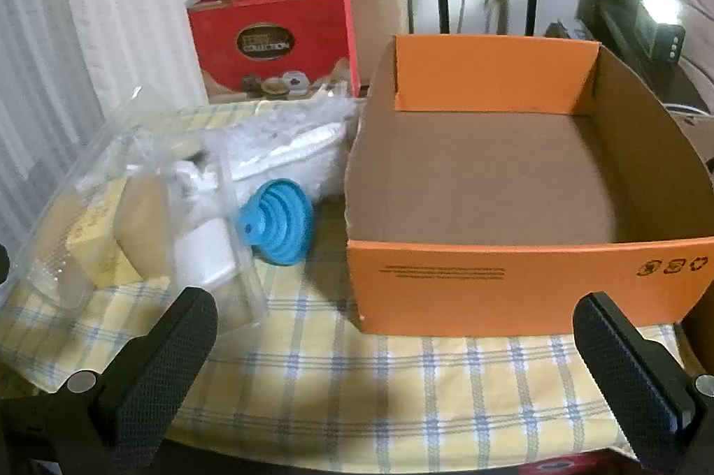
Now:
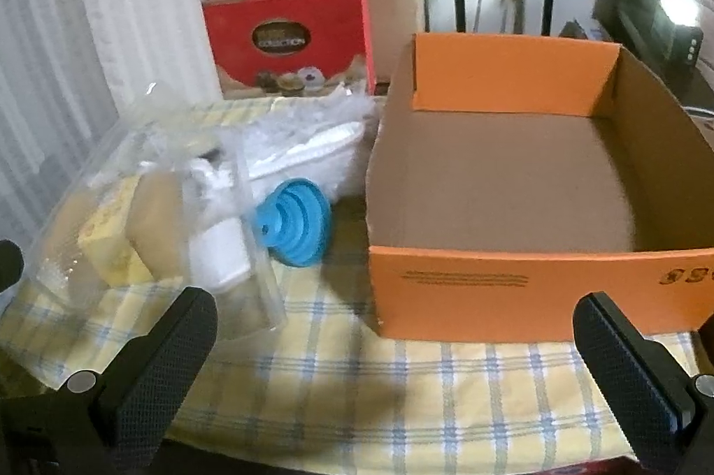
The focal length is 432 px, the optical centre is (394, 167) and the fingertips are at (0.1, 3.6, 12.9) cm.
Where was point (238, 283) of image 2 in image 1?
[223, 282]
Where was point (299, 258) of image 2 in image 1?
[283, 256]
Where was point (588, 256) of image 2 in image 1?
[566, 247]
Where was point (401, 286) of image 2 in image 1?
[381, 281]
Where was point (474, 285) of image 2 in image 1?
[451, 278]
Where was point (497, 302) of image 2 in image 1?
[476, 295]
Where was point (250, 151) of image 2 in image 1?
[234, 153]
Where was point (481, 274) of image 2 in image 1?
[459, 268]
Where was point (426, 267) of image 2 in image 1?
[405, 261]
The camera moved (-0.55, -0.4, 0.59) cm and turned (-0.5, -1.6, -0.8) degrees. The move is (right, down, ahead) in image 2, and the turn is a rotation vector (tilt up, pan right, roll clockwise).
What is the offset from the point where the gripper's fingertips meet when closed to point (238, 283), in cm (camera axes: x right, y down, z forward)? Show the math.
Same point in image 1: (223, 282)
Lens distortion: too large to triangulate
Estimated depth ~ 30.2 cm
Right of the camera ~ -11.8 cm
Down from the camera ~ 8.8 cm
From the fingertips = (right, down, depth) - fingertips = (-11.8, 8.8, 30.2) - (0.1, 3.6, 12.9) = (-11.9, 5.2, 17.3) cm
Between the fingers? no
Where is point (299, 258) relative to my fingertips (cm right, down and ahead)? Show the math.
Same point in image 1: (283, 256)
Lens distortion: small
Corrected for the turn = (283, 256) rotated by (0.5, 1.6, 0.8) degrees = (295, 250)
Shift in y = 250 - 258 = -8 px, too small to triangulate
Estimated depth ~ 31.2 cm
Right of the camera ~ -7.1 cm
Down from the camera ~ 6.8 cm
From the fingertips = (right, down, depth) - fingertips = (-7.1, 6.8, 31.2) - (0.1, 3.6, 12.9) = (-7.2, 3.2, 18.3) cm
Between the fingers? no
